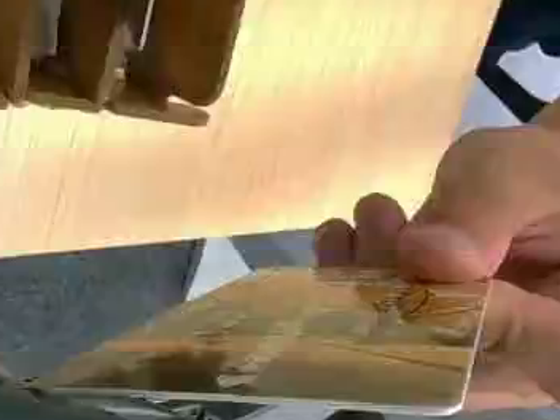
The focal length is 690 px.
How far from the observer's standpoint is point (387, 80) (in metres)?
0.50

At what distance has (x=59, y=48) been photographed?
0.750 ft

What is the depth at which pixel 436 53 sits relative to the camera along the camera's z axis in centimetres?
53.2

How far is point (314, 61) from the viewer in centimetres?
43.9

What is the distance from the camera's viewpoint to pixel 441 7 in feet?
1.67

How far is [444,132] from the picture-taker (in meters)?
0.60

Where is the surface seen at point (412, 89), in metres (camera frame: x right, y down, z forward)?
(0.105, -0.094, 0.532)

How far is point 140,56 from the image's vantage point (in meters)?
0.23

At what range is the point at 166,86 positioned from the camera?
9.07 inches

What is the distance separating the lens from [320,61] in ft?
1.45
